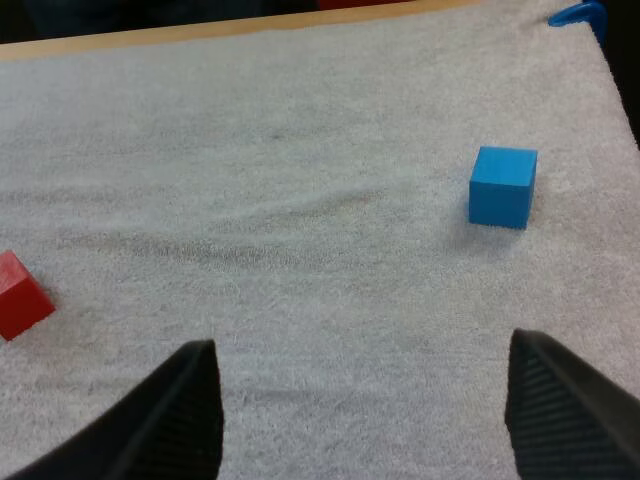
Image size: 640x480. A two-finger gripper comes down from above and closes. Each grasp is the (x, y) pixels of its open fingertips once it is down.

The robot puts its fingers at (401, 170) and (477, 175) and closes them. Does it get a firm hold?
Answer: No

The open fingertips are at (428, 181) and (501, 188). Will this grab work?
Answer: No

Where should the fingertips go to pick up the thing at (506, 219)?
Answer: [[458, 192], [546, 203]]

